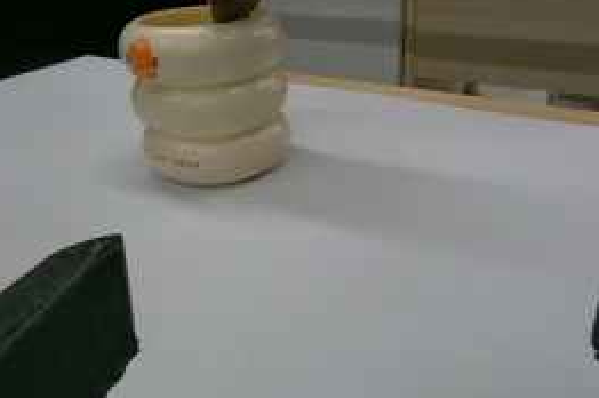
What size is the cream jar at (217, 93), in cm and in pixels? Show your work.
Real size ≈ 9.5 cm
Opposite edges: (133, 101), (285, 88)
Size in the image = √((285 − 133)² + (101 − 88)²) = 153 px
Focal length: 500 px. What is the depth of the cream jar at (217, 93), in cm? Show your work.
Distance = focal length × real size ÷ size in the image = 500 × 9.5 ÷ 153 = 31.0 cm
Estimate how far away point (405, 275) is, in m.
0.237
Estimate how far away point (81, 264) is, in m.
0.079
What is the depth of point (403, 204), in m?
0.293
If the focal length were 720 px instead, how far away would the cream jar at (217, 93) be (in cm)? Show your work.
Distance = focal length × real size ÷ size in the image = 720 × 9.5 ÷ 153 = 44.7 cm
